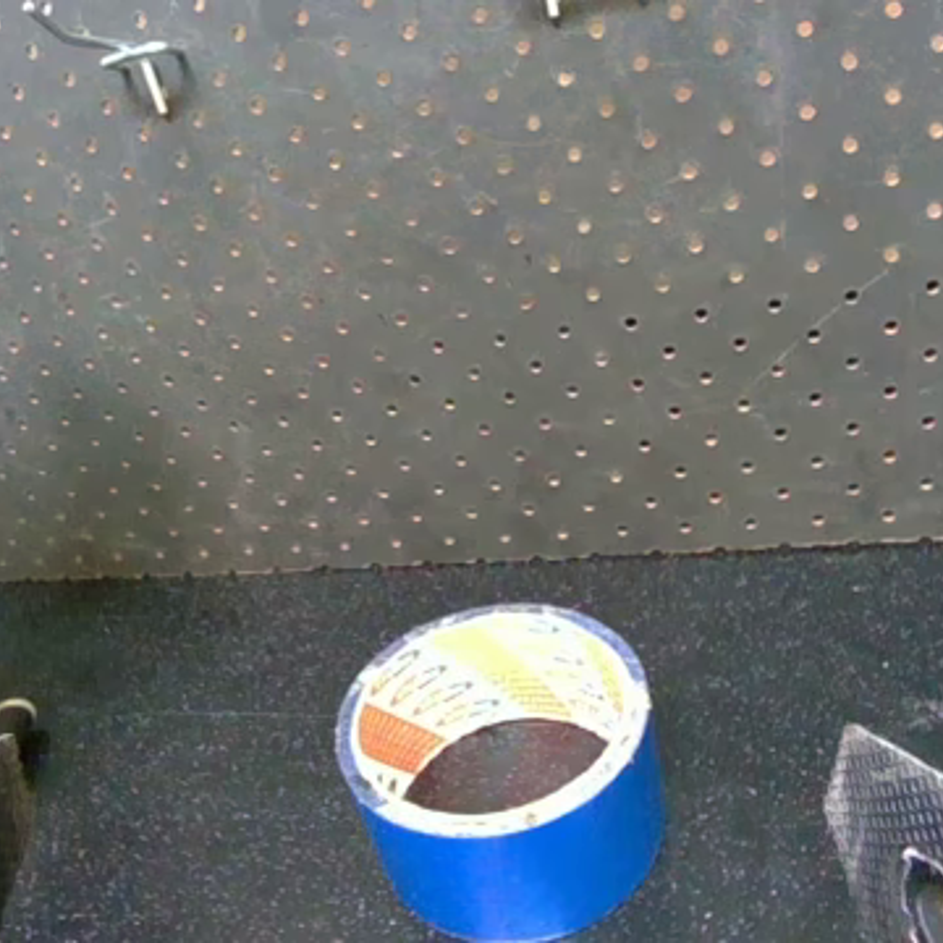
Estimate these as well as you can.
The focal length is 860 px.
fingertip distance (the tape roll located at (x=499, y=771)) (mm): 203
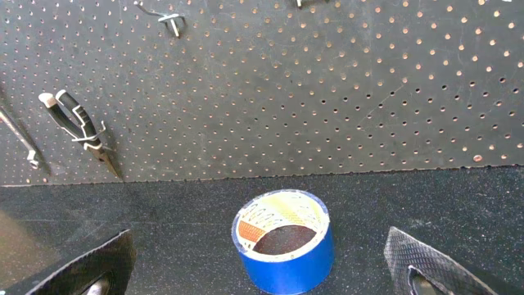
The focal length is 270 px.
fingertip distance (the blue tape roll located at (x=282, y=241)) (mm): 204
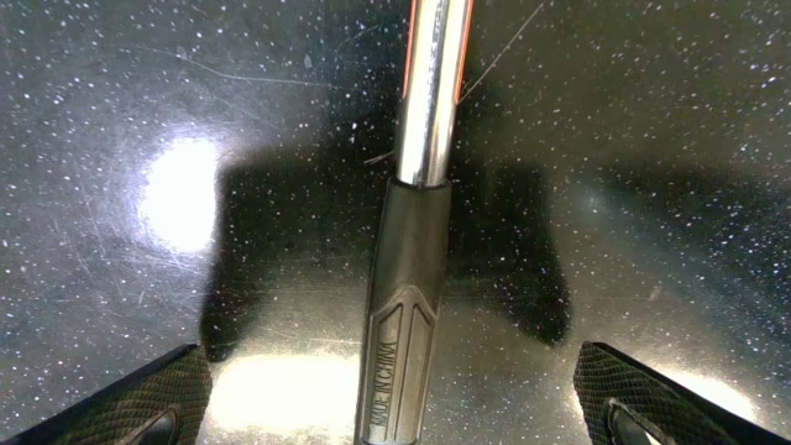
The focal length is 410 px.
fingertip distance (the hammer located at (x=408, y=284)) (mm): 24
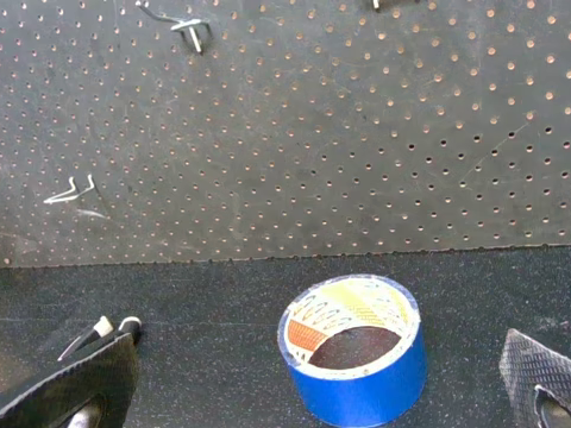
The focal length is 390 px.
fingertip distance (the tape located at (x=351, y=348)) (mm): 204
